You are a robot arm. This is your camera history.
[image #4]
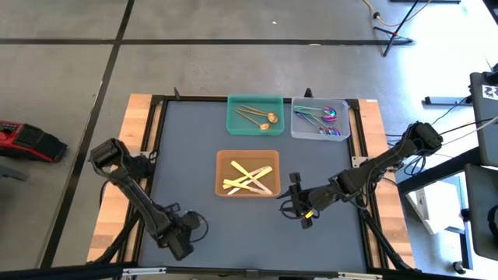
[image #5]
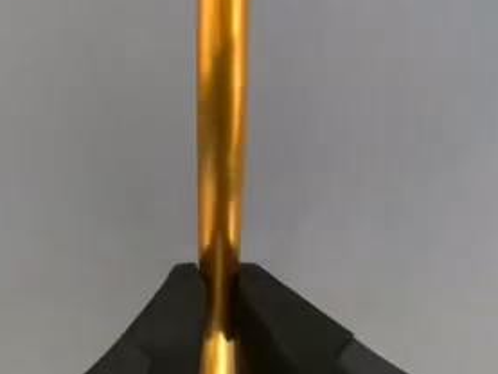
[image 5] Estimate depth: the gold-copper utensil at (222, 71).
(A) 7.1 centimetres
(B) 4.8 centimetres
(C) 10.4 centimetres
(C) 10.4 centimetres
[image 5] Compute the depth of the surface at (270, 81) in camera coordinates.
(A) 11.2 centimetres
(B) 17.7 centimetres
(A) 11.2 centimetres
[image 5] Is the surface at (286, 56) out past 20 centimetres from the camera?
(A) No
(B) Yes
(A) No
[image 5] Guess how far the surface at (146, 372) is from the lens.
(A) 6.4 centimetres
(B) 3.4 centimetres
(A) 6.4 centimetres
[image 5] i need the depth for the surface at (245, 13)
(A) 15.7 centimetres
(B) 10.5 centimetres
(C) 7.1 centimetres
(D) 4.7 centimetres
(B) 10.5 centimetres
